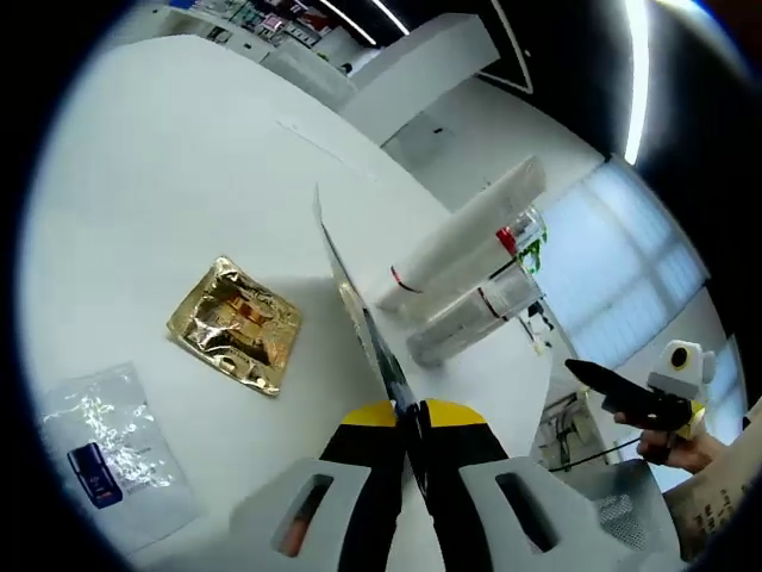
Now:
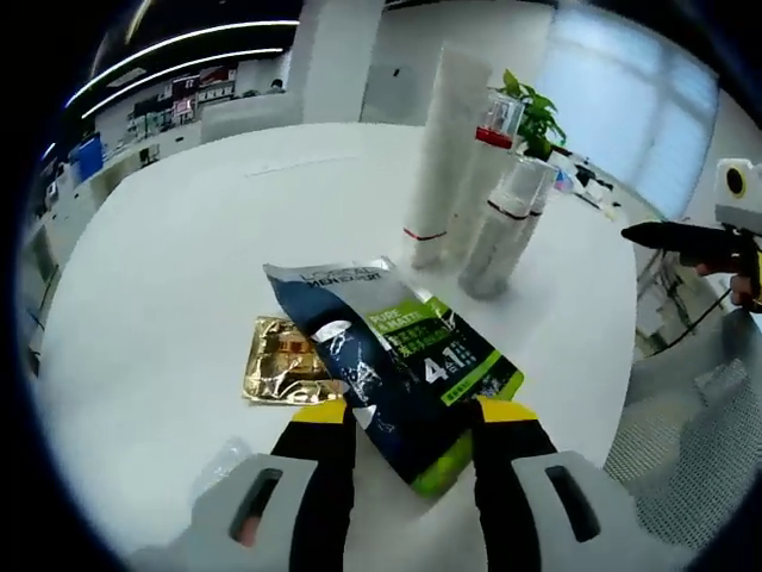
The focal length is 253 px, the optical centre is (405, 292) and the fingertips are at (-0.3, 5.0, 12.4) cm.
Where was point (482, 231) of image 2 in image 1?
[455, 310]
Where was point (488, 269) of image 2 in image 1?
[444, 342]
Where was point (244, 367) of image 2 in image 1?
[184, 296]
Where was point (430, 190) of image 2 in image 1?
[438, 251]
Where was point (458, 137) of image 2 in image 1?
[488, 224]
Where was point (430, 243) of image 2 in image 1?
[405, 294]
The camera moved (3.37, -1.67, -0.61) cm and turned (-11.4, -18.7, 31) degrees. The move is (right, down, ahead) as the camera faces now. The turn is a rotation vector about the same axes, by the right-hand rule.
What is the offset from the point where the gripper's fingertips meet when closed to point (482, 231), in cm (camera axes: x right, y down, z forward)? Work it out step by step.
Match in image 1: (455, 310)
Lens distortion: small
Corrected for the turn = (455, 310) rotated by (11.4, 18.7, -31) degrees = (536, 203)
Disparity in x = 536 - 482 = 54 px
Pixels from centre = 536 - 405 = 131 px
Depth = (focal length * move right - pixels from centre * move ahead) / disparity = (253 * 3.37 - 131 * (-0.61)) / 54 = (852.61 - (-79.91)) / 54 = 932.52 / 54 = 17.3 cm
Right of the camera: about 5.6 cm
Down from the camera: about -4.4 cm
From the fingertips = (right, down, depth) - fingertips = (5.6, -4.4, 17.3) - (-0.3, 5.0, 12.4) = (5.9, -9.4, 4.9) cm
Would closing now pinch that exact spot? no
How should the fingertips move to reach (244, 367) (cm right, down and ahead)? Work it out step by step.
Match in image 1: (184, 296)
Lens distortion: too large to triangulate
Estimated depth: about 12.8 cm
Right of the camera: about -10.0 cm
Down from the camera: about 4.6 cm
From the fingertips = (right, down, depth) - fingertips = (-10.0, 4.6, 12.8) - (-0.3, 5.0, 12.4) = (-9.7, -0.4, 0.4) cm
Would closing now pinch that exact spot? no
